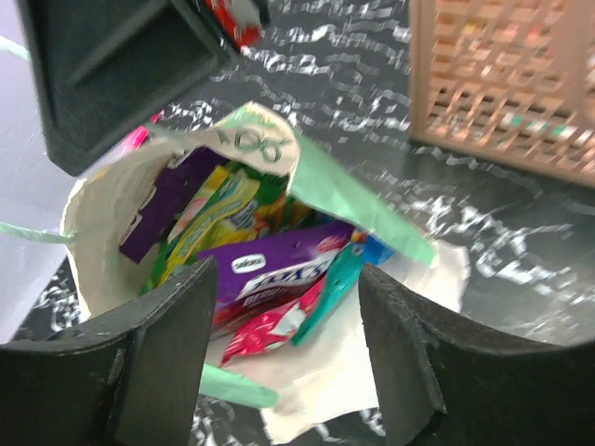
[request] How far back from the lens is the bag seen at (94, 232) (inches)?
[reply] 8.4 inches.
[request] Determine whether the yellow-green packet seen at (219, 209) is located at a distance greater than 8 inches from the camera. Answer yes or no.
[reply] Yes.
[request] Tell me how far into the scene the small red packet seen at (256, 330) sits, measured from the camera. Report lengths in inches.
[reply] 10.6 inches.
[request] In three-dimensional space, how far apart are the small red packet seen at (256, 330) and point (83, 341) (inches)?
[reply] 8.2 inches.
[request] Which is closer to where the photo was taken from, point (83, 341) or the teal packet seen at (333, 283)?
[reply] Point (83, 341).
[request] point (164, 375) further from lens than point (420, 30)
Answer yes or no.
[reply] No.
